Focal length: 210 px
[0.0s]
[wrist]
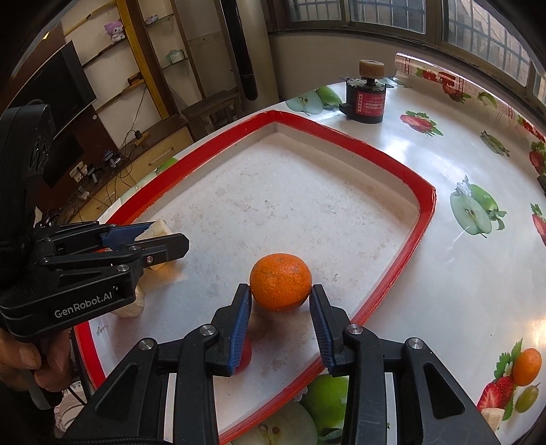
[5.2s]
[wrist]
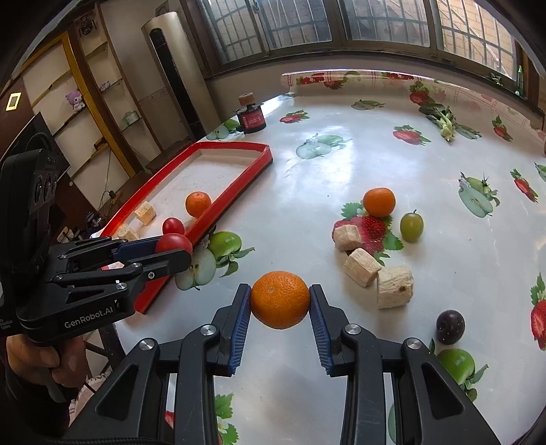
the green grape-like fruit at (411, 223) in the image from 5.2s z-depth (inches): 6.7
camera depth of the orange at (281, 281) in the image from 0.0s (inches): 4.2
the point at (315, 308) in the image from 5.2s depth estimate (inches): 3.7
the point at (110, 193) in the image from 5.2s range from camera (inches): 55.6
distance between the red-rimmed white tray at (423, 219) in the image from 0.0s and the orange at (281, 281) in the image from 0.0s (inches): 4.5
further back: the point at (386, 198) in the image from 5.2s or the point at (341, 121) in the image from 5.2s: point at (341, 121) in the image from 5.2s
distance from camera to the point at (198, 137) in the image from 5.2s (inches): 70.8
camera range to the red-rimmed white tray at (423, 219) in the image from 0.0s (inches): 5.1
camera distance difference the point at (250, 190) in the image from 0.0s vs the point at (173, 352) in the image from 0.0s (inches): 4.8
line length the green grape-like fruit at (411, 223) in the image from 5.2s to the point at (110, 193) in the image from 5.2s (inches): 82.3
